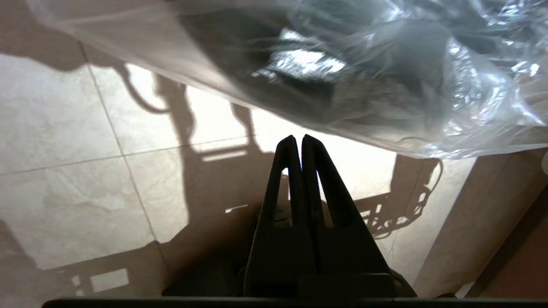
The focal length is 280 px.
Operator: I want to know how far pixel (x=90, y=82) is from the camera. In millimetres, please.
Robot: 361 mm
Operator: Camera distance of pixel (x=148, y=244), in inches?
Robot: 21.3 in
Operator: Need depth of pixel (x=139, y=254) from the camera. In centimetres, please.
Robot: 54.9 cm
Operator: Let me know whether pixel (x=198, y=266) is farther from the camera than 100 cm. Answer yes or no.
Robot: No
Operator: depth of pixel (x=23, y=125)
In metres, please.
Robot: 0.368 m
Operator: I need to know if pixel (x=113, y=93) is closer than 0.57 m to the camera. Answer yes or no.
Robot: Yes
